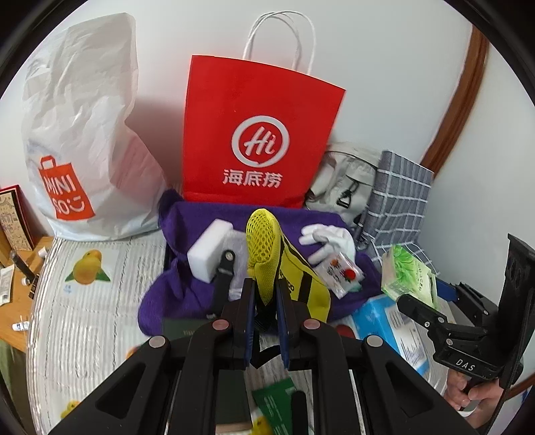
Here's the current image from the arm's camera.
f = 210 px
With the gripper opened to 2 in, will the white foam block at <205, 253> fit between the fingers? yes
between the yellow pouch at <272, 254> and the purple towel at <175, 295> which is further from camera The purple towel is further.
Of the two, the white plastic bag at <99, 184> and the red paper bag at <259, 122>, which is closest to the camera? The white plastic bag sits closer.
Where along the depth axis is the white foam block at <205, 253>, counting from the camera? 25.2 cm from the camera.
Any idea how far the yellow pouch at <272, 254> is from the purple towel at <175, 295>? About 18.4 cm, straight-line.
